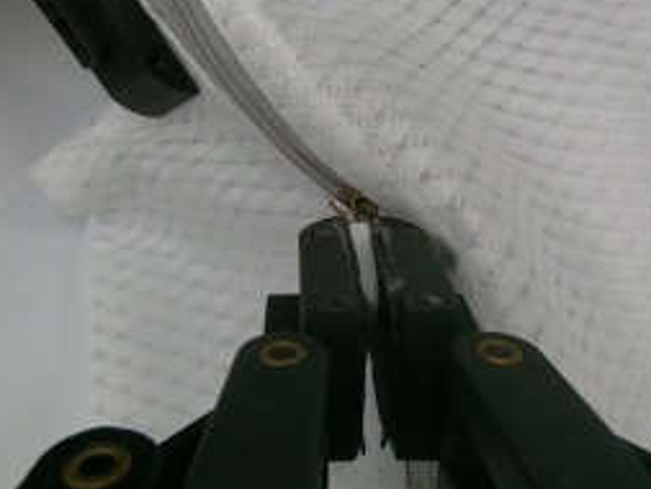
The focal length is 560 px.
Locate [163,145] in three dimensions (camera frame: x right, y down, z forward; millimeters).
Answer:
(-46, -28, 160)

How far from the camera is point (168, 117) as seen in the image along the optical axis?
0.532 ft

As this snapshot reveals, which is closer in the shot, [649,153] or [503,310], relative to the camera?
[503,310]

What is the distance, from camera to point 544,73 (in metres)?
0.148

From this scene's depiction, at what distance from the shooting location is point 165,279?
0.156 meters

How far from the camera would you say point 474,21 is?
0.154 metres

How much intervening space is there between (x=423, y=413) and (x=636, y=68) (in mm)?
114

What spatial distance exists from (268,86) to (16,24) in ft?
0.517

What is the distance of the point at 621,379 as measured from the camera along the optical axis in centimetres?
11.9

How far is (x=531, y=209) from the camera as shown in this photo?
0.410 ft

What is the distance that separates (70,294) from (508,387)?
136 millimetres

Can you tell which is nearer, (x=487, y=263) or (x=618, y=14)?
(x=487, y=263)

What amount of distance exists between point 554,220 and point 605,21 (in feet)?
0.198

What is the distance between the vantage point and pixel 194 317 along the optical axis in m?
0.149

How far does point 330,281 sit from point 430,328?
0.016 metres

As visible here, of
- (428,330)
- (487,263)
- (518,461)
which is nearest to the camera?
(518,461)

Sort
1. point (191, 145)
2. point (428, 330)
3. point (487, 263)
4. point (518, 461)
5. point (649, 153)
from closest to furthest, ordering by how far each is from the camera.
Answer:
point (518, 461), point (428, 330), point (487, 263), point (649, 153), point (191, 145)

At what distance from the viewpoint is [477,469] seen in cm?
6.8

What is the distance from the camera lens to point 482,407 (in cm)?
6.2

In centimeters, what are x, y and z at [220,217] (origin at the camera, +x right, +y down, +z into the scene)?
(-2.9, -0.7, 15.3)

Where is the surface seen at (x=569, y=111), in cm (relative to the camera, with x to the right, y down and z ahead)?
(6.3, -3.4, 14.3)

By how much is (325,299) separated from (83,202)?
11.8cm

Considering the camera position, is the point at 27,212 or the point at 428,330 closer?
the point at 428,330
